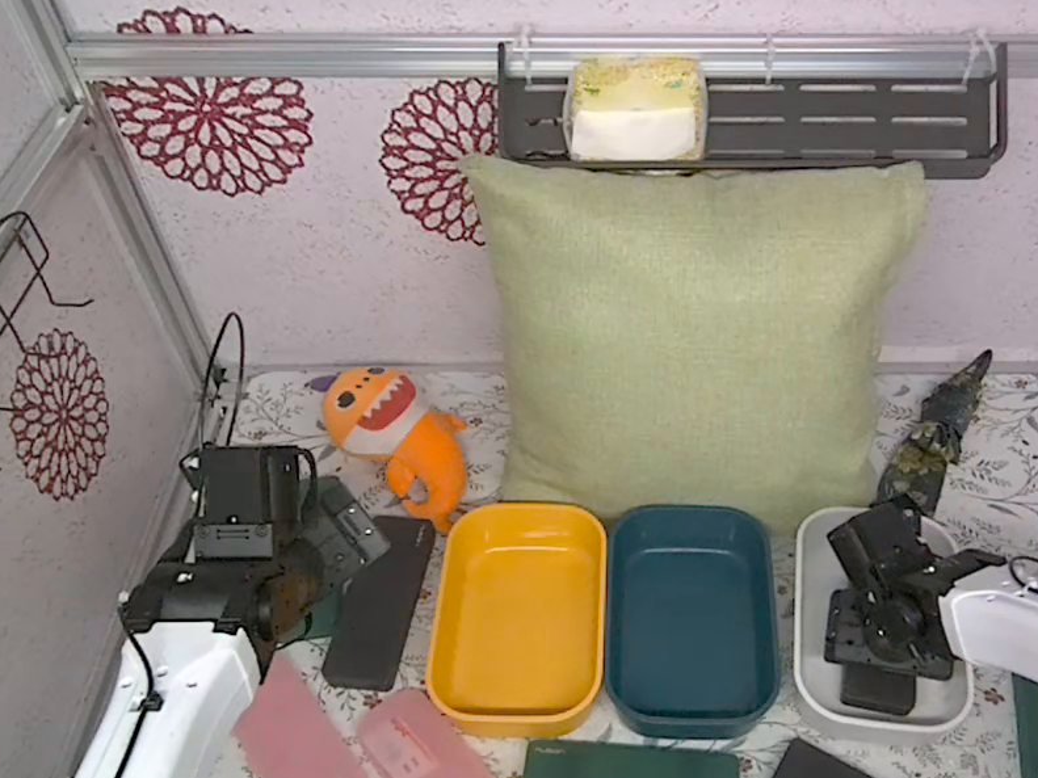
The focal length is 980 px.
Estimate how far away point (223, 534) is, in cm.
62.1
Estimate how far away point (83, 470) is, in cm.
101.3
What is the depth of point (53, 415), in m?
0.963
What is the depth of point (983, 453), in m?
1.165
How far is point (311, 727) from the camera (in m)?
0.935
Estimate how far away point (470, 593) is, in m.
1.032
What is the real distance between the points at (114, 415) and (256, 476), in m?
0.559
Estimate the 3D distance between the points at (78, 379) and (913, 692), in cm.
89.6
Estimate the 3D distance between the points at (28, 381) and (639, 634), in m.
0.632
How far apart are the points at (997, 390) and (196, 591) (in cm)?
98.6
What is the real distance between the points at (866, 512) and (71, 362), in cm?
80.0
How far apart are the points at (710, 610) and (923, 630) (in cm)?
32.9
